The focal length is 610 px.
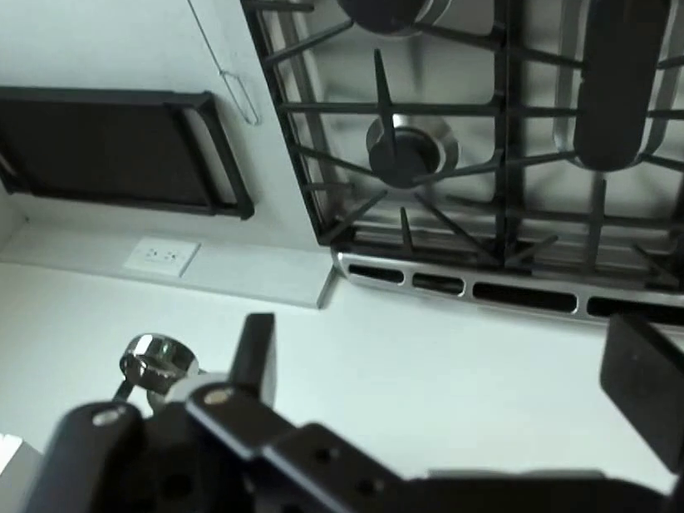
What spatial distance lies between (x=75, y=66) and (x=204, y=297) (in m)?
0.38

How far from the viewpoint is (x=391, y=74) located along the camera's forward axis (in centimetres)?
71.8

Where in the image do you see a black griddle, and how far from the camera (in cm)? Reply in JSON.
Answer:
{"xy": [92, 148], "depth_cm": 92.5}

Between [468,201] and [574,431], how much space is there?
318mm

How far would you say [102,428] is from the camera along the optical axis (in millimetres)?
102

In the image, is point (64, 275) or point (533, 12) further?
point (64, 275)

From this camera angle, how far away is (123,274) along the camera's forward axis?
3.332 feet

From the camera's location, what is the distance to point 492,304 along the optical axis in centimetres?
85.2

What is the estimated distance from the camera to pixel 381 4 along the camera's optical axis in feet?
2.02

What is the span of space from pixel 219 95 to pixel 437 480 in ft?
2.48

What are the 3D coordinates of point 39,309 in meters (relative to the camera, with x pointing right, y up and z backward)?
(-0.516, -0.091, -1.021)

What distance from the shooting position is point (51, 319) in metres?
1.00

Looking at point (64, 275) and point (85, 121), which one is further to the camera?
point (64, 275)

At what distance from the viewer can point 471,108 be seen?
2.331ft

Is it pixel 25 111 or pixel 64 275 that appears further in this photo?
pixel 64 275

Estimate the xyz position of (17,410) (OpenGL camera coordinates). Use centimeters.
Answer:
(-49.0, -23.2, -89.7)

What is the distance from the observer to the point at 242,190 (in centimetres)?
89.5

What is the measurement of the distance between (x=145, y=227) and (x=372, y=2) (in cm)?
60.8
